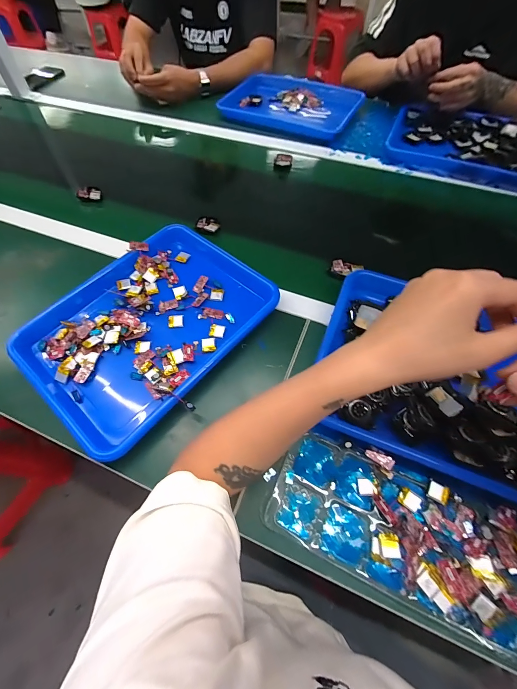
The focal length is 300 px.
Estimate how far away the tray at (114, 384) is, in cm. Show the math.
Opposite edges: (56, 415), (225, 251)
Actual span ≈ 34.0 cm
Span in the image = √((225 − 56)² + (415 − 251)²) = 235 px
Depth = focal length × actual span ÷ span in the image = 300 × 34.0 ÷ 235 = 43.4 cm
